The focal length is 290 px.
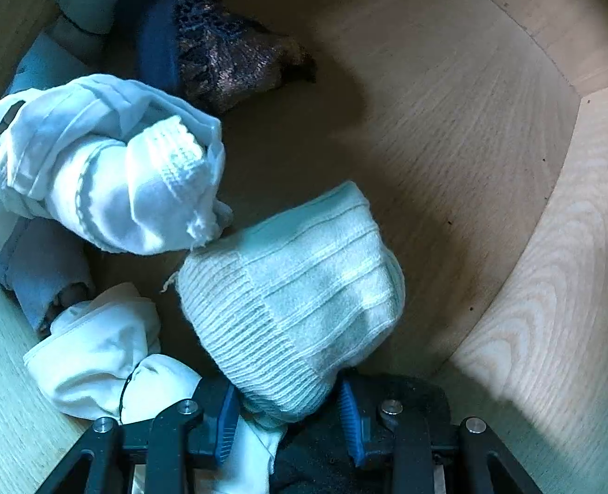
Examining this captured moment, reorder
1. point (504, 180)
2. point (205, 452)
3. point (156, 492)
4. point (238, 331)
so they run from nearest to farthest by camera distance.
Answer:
point (156, 492) < point (205, 452) < point (238, 331) < point (504, 180)

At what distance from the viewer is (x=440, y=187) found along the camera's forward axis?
0.146 meters

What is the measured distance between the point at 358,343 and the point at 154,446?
0.256 ft

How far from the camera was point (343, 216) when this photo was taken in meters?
0.102

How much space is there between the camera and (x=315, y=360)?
9.3 centimetres

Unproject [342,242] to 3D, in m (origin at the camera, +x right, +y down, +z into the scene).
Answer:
(0.013, -0.002, 0.098)

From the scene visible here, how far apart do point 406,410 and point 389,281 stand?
46mm

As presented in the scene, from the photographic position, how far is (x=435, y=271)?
0.469ft

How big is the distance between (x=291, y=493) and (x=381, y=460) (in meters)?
0.041

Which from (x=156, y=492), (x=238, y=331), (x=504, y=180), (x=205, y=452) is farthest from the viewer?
(x=504, y=180)

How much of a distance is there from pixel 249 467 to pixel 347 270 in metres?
0.081

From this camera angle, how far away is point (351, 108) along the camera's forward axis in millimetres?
152

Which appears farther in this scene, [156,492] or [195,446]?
[195,446]

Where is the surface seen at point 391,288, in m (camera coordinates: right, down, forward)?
(0.032, 0.015, 0.101)

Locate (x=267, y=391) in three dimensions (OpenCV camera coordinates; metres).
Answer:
(-0.012, 0.050, 0.090)

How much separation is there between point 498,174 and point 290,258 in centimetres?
14.7

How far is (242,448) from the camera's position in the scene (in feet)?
0.277

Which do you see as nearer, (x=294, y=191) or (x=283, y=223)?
(x=283, y=223)

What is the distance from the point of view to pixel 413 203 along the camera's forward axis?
14.6 cm

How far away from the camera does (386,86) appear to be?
0.151 metres

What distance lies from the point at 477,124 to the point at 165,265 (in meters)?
0.210

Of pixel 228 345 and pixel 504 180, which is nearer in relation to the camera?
pixel 228 345

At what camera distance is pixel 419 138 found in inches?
5.84
